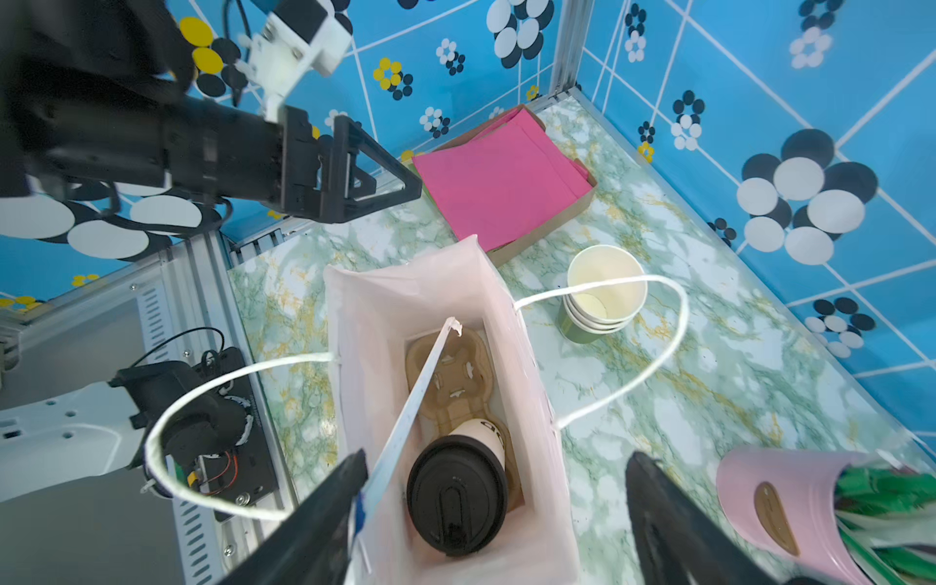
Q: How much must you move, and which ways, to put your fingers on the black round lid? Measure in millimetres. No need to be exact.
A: left by 26 millimetres / down by 171 millimetres / forward by 110 millimetres
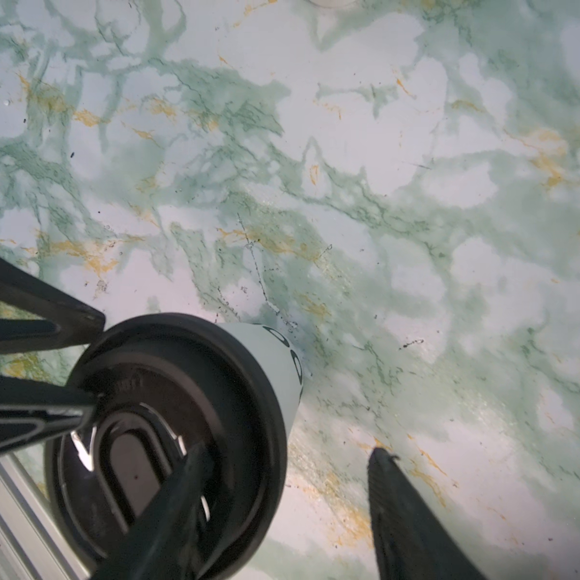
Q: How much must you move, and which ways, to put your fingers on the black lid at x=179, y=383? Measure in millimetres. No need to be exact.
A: left by 31 millimetres / up by 18 millimetres / forward by 14 millimetres
